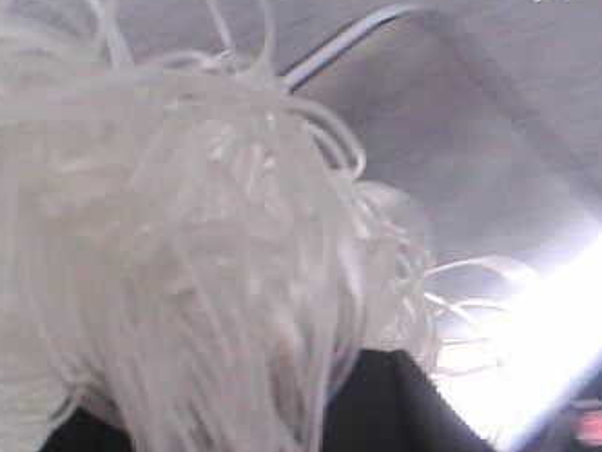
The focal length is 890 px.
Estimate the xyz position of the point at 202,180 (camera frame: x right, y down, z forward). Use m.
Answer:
(-0.014, -0.006, 0.126)

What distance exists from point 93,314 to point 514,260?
0.768 ft

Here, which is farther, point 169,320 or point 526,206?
point 526,206

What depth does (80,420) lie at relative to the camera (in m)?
0.096

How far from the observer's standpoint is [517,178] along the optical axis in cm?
32.5

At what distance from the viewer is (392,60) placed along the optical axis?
0.326m

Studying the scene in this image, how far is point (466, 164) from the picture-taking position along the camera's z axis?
32.2 cm

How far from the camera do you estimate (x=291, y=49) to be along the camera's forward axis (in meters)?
0.362

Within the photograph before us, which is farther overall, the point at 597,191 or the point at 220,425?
the point at 597,191

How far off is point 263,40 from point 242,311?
270 millimetres

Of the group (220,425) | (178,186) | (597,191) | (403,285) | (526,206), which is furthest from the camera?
(597,191)

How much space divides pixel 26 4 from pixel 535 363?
234 millimetres

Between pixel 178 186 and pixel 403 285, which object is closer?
pixel 178 186

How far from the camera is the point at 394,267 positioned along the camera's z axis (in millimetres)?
298

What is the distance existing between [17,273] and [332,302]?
41 mm

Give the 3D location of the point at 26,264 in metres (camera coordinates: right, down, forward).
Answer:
(-0.035, 0.005, 0.111)

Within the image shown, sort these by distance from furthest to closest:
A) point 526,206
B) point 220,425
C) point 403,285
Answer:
point 526,206
point 403,285
point 220,425

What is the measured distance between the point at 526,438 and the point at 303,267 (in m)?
0.222

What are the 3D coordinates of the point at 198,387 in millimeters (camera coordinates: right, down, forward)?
(-11, 17, 95)

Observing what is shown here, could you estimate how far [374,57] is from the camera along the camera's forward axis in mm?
325

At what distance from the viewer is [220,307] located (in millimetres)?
101

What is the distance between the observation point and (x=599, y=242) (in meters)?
0.329

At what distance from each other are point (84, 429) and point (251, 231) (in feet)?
0.118
